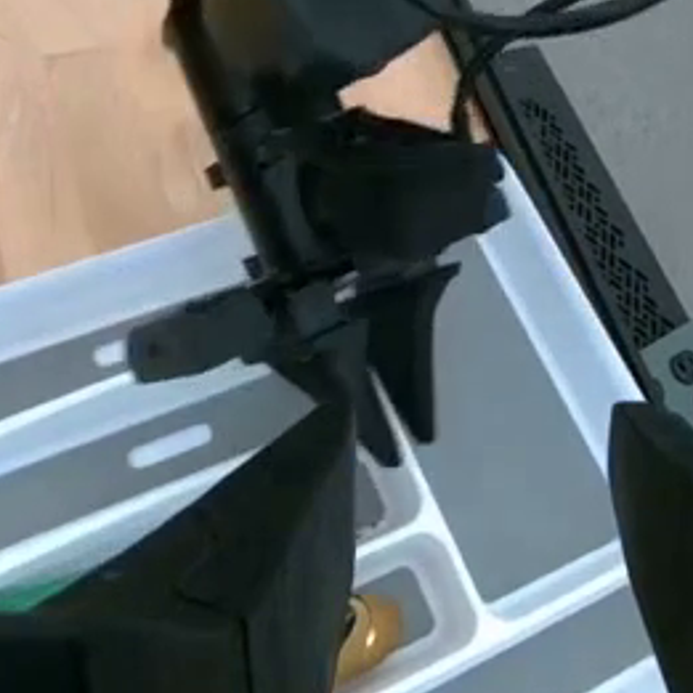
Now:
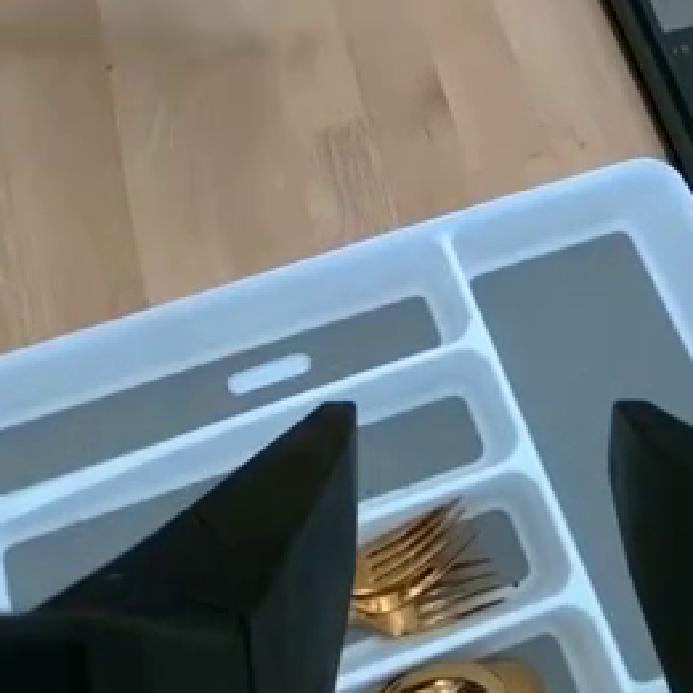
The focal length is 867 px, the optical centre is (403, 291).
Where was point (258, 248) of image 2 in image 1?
[118, 231]
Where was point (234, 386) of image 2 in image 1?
[100, 358]
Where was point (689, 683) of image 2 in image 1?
on the gripper
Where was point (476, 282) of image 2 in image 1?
hidden
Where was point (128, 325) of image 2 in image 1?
out of view
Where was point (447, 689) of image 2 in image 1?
hidden
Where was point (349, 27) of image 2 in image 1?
hidden
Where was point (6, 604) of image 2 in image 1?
out of view
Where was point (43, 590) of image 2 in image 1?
out of view
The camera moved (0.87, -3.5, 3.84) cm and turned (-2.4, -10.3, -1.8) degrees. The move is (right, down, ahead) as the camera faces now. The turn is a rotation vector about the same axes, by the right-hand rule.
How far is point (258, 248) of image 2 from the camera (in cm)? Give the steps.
In image 1: (118, 231)
Lens distortion: small
Without the rotation = (118, 231) rotated by (2.4, 10.3, 1.8) degrees = (284, 191)
Shift in y = 191 - 248 = -57 px
Pixels from centre = 191 - 291 = -100 px
Depth = (focal length * move down - pixels from centre * move ahead) / shift = (867 * (-3.5) - (-100) * 3.84) / (-57) = (-3034.5 - (-384)) / (-57) = -2650.5 / (-57) = 46.5 cm
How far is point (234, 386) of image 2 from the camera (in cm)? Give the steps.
In image 1: (100, 358)
Lens distortion: small
Without the rotation = (100, 358) rotated by (2.4, 10.3, 1.8) degrees = (265, 313)
Shift in y = 313 - 386 = -73 px
Pixels from centre = 313 - 291 = 22 px
Depth = (focal length * move down - pixels from centre * move ahead) / shift = (867 * (-3.5) - 22 * 3.84) / (-73) = (-3034.5 - 84.48) / (-73) = -3118.98 / (-73) = 42.7 cm
